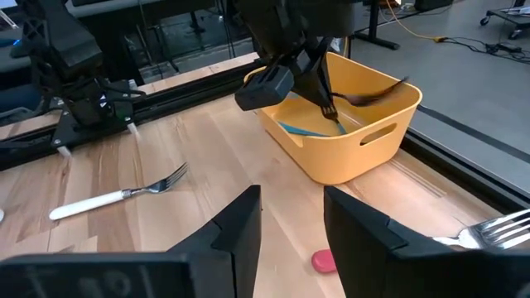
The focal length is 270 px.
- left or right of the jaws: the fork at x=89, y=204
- Left.
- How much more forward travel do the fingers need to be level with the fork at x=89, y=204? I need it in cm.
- 18.1cm.
